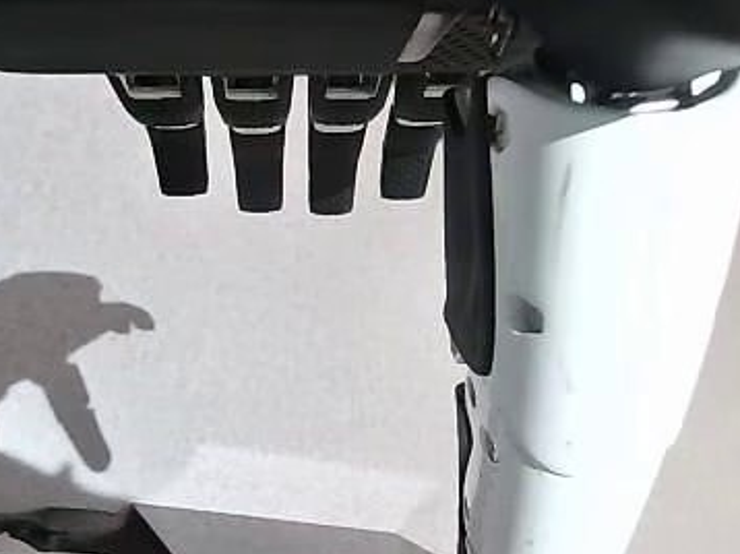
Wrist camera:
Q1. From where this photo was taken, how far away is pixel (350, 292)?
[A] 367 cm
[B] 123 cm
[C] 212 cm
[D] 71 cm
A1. [D] 71 cm

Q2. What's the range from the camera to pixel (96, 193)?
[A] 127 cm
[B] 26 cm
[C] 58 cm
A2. [C] 58 cm

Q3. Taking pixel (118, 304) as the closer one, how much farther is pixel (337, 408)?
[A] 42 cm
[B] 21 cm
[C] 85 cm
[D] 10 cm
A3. [D] 10 cm

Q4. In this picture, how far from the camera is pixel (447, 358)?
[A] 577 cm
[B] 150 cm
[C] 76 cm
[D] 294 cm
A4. [C] 76 cm

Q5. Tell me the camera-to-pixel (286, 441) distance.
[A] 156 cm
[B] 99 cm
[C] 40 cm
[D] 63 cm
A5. [D] 63 cm

